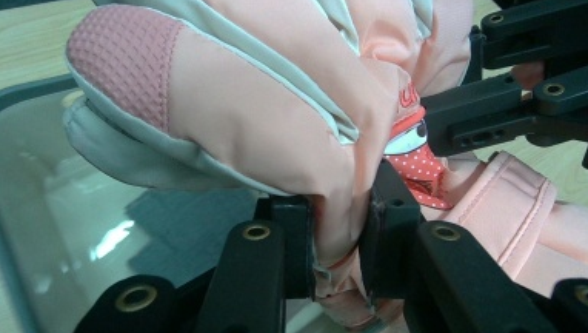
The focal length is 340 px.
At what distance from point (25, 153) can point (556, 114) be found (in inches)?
12.31

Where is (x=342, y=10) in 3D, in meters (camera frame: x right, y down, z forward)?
(0.011, -0.036, 0.077)

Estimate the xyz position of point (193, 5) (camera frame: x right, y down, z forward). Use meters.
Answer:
(-0.020, -0.032, 0.067)

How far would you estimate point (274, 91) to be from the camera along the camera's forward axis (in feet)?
0.237

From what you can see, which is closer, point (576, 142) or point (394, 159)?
point (394, 159)

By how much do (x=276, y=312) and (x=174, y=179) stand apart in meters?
0.044

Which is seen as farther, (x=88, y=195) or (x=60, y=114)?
(x=88, y=195)

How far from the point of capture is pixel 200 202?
0.296m

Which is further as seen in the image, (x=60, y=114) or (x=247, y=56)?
(x=60, y=114)

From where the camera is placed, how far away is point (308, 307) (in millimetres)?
277

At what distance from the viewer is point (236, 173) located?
0.076 metres

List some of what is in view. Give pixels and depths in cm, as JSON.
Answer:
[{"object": "glove", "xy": [282, 116], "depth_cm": 7.3}]

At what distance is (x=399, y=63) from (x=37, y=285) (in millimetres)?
217

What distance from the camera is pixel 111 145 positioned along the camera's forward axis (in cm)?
7.6

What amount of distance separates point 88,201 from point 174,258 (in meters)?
0.086

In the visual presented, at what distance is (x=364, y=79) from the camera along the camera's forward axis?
3.08 inches

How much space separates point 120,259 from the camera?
26.1 cm

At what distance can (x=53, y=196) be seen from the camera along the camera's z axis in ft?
0.891
